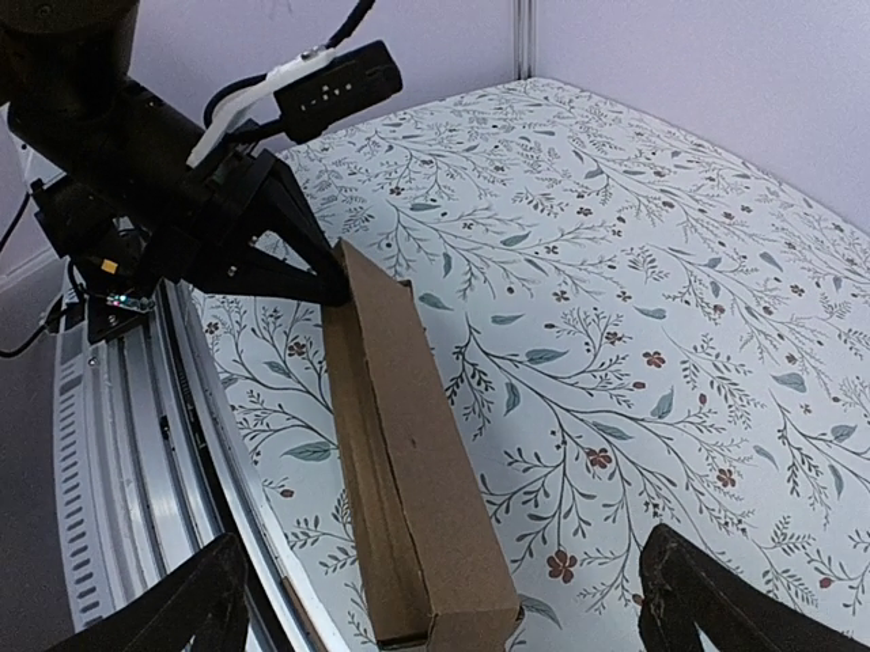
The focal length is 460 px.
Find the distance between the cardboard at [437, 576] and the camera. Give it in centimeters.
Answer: I'd say 14.1 cm.
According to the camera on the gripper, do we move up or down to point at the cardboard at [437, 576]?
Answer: Should be down.
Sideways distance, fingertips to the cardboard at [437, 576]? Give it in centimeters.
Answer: For the cardboard at [437, 576]: 0.1 cm left.
